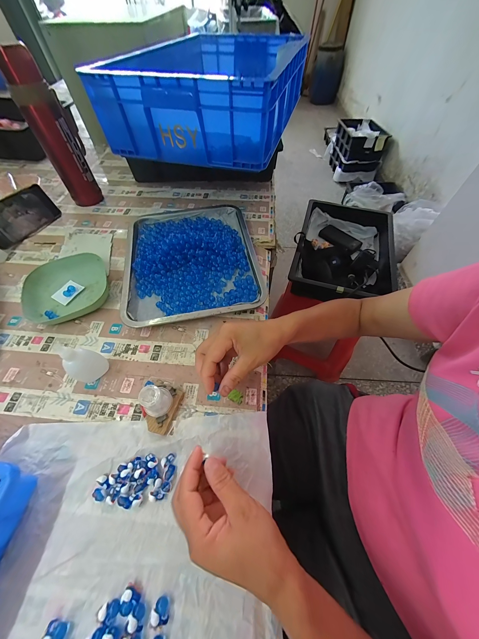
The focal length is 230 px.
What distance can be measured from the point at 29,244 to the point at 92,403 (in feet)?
1.413

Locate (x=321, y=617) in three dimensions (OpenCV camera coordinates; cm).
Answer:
(6.9, 25.1, 19.1)

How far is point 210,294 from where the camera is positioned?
1.410ft

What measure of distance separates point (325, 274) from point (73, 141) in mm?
749

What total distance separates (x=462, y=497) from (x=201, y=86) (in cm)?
67.0

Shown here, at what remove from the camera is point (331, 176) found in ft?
6.670

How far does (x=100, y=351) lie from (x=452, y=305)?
48.9 cm

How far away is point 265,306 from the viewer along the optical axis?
43.2 cm

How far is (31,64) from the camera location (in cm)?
42.6

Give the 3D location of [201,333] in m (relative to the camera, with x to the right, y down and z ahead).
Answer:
(-0.066, 0.024, 0.397)

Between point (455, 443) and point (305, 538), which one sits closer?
point (455, 443)

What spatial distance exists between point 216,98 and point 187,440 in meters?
0.583

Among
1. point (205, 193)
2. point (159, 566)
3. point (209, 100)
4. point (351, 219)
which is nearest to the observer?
point (159, 566)

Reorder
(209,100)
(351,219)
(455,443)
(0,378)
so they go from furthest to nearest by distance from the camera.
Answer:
1. (351,219)
2. (209,100)
3. (0,378)
4. (455,443)

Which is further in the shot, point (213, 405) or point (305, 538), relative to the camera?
point (305, 538)

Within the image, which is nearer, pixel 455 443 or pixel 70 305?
pixel 455 443

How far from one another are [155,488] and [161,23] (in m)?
1.736

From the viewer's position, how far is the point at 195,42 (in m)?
0.759

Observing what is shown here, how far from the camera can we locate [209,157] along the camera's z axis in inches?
19.95

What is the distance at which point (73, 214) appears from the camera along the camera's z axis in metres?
0.581

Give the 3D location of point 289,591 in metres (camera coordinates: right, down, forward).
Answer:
(0.041, 0.221, 0.185)

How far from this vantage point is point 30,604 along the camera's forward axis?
0.233m

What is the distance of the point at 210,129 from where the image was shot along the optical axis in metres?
0.469
